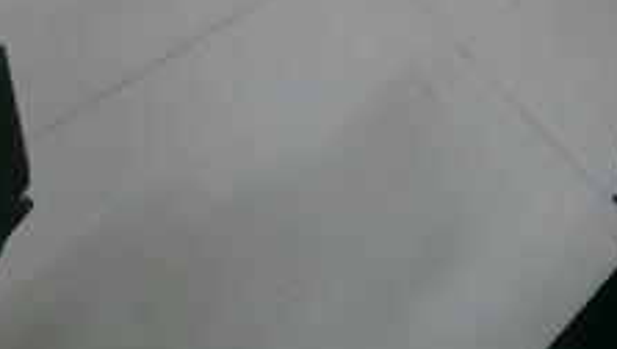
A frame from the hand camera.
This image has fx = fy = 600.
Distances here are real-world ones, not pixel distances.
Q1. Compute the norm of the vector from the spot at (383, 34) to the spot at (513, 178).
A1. 50 mm

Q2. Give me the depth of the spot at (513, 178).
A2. 152 mm

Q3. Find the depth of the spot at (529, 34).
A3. 171 mm

